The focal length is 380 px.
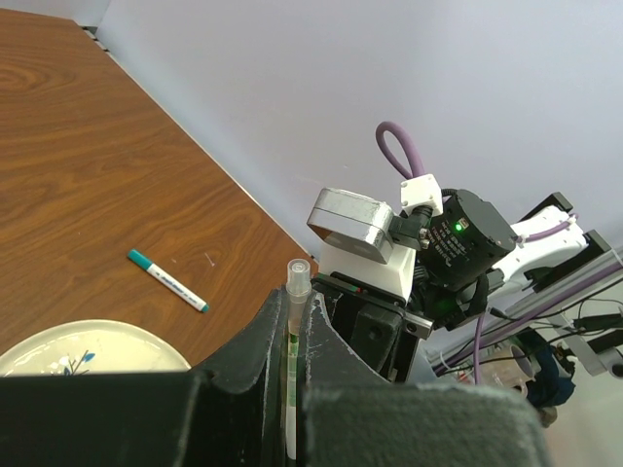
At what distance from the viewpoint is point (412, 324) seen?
0.217m

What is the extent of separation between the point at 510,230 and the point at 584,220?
52.8cm

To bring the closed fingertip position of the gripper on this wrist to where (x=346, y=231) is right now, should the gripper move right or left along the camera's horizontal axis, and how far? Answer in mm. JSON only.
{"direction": "right", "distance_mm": 22}

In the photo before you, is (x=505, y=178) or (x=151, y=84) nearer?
(x=505, y=178)

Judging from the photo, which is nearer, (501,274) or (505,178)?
(501,274)

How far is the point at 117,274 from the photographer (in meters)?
0.452

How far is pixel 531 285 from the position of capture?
0.498 m

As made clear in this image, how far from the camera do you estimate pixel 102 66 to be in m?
0.701

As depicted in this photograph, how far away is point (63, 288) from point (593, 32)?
2.636 ft

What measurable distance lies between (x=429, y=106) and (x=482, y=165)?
0.478ft

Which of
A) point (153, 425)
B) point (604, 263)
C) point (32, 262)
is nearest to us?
point (153, 425)

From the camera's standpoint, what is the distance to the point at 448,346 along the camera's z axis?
84.9 cm

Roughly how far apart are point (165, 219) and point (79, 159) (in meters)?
0.140

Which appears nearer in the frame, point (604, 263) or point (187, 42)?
point (604, 263)

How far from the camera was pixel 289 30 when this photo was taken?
70.0cm

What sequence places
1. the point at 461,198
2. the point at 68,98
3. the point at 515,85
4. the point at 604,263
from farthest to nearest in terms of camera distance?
the point at 604,263
the point at 515,85
the point at 68,98
the point at 461,198

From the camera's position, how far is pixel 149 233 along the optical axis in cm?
52.7

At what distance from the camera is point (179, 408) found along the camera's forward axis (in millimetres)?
43

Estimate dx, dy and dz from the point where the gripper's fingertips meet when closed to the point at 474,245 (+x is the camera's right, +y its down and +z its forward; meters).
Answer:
(0.113, -0.018, 0.104)

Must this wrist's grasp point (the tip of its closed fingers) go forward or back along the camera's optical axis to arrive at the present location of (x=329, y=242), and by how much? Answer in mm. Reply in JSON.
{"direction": "forward", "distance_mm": 78}

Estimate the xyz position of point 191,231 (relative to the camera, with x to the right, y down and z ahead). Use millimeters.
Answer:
(-196, -9, 589)

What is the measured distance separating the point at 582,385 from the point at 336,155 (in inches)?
102.83

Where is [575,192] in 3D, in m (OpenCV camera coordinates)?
(0.459, -0.079, 0.667)

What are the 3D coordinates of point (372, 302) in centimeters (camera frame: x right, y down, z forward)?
(3.1, 3.7, 21.4)

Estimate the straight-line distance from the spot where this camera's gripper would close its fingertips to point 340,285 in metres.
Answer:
0.079

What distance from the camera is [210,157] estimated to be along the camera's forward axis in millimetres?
766

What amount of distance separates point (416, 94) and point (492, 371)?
2.028ft
